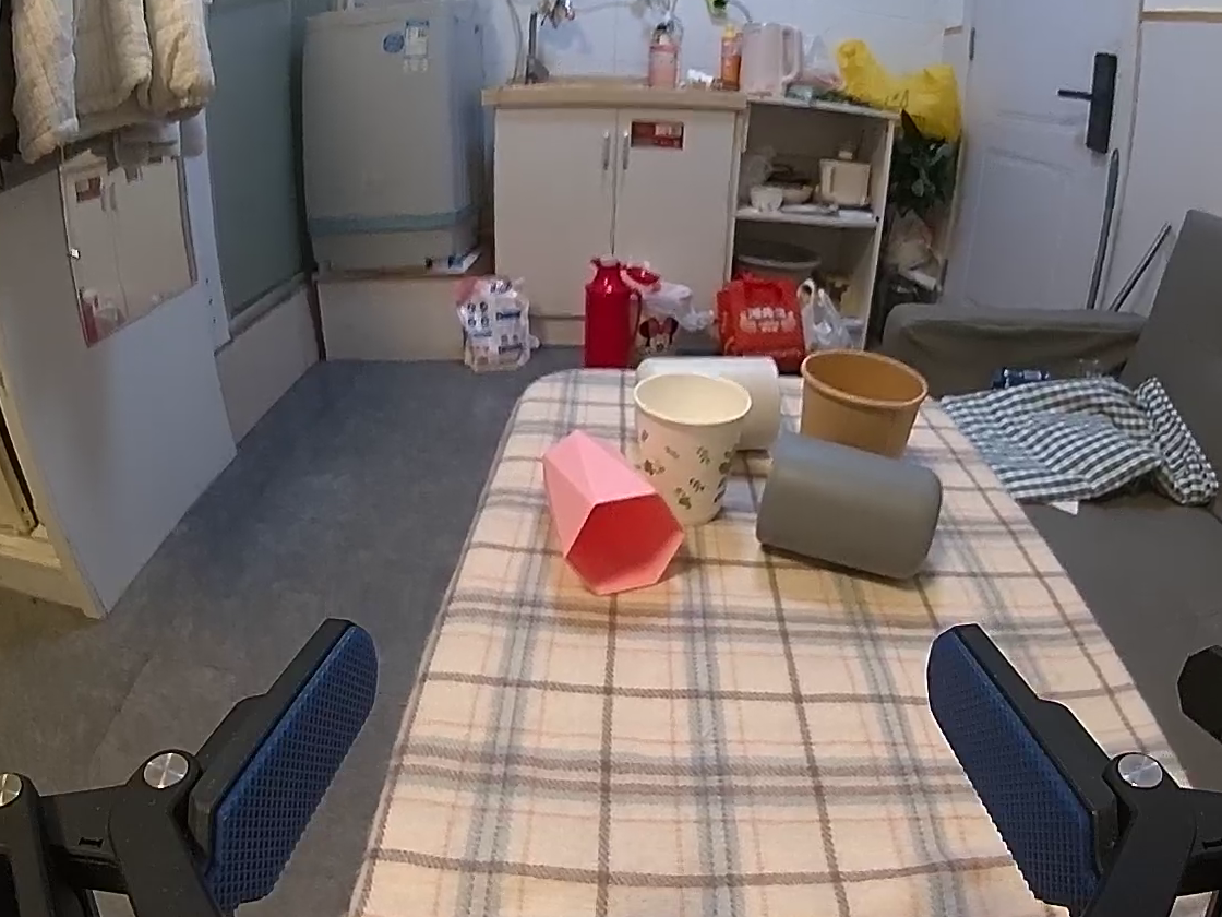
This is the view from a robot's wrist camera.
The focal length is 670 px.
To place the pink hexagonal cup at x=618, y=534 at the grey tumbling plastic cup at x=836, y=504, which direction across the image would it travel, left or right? right
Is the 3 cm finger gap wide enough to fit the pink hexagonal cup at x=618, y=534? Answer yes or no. no
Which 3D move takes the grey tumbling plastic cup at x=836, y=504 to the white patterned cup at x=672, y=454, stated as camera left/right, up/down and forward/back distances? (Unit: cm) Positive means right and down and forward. [-9.3, -2.8, 3.6]
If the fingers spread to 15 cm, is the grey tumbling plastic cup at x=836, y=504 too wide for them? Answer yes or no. no
